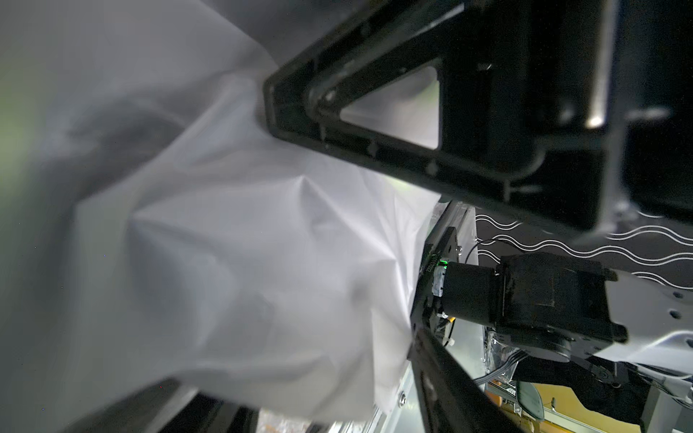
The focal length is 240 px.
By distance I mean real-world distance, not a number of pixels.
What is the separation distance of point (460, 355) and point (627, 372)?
0.159 m

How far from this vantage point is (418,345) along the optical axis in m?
0.097

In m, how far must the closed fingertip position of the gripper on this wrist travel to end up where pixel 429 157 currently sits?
0.075

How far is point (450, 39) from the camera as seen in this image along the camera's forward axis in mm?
65

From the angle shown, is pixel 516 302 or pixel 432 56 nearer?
pixel 432 56

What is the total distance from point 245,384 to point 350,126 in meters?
0.080

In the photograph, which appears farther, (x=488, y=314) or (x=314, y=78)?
(x=488, y=314)

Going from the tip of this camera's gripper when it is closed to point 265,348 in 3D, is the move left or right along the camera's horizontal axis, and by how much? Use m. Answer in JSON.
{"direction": "left", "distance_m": 0.025}

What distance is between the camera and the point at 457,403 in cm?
6.6

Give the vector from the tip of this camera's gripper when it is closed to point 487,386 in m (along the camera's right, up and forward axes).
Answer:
(0.393, -0.407, 0.555)

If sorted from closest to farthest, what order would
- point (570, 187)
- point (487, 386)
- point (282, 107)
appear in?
point (570, 187) → point (282, 107) → point (487, 386)

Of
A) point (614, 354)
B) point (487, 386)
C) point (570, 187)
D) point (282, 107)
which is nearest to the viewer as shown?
point (570, 187)

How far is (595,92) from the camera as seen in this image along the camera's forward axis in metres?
0.041

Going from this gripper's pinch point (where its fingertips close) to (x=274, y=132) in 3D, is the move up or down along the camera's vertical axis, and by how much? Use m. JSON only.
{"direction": "up", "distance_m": 0.070}

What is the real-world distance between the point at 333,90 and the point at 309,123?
0.011 m

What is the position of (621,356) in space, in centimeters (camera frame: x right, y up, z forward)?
(23.5, -11.9, 20.3)

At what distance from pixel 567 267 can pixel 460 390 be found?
0.791 feet

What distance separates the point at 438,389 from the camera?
77mm

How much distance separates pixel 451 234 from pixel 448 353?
316 millimetres

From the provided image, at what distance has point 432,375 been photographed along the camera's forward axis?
8.2 cm

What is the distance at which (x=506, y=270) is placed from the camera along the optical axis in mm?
253

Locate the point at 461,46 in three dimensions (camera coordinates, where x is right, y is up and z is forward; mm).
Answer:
(33, 40, 66)

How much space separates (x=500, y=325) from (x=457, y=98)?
257mm

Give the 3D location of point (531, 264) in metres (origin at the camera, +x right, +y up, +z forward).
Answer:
(0.188, -0.055, 0.240)

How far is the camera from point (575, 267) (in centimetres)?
22.5

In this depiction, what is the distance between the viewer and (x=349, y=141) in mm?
66

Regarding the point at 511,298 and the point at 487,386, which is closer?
the point at 511,298
